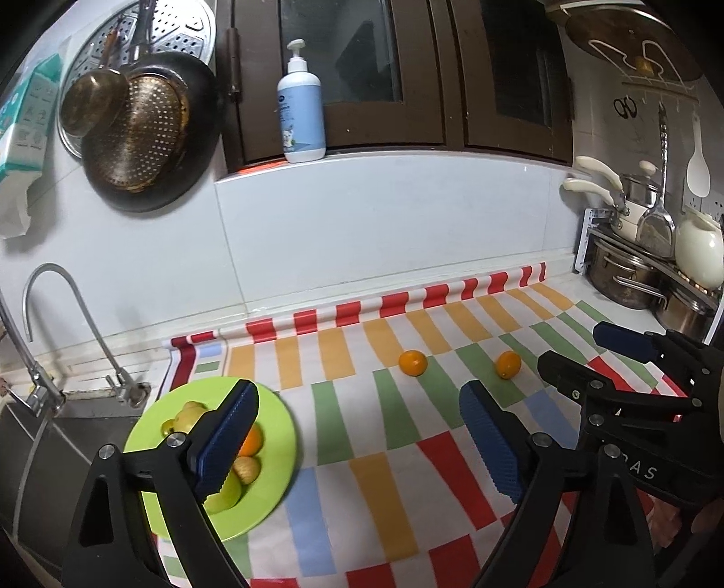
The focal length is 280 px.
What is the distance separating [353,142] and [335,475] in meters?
0.447

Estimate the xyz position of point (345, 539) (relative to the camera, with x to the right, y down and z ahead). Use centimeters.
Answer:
(-1.1, 19.1, 17.0)

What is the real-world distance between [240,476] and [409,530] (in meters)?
0.155

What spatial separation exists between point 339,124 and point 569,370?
430 mm

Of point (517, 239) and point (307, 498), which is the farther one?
point (517, 239)

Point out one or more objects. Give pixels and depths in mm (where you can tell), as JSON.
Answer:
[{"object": "sink", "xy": [54, 434]}, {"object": "orange citrus", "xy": [251, 441]}, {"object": "striped mat", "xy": [385, 457], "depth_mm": 241}]

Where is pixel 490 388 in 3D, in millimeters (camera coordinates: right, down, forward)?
(158, 97, 298)

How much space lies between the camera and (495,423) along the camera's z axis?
7.8 centimetres

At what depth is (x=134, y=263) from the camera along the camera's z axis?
318 millimetres

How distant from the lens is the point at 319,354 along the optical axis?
38.2 centimetres

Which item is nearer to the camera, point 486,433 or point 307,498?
point 486,433

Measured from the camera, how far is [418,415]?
28.1 centimetres

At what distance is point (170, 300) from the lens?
1.200ft

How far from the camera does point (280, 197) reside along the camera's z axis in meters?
0.341

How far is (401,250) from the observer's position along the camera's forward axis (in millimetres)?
424

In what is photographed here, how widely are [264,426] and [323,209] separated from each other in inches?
11.19

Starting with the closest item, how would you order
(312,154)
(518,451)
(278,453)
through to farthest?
(518,451)
(278,453)
(312,154)

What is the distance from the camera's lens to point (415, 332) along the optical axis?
406 millimetres
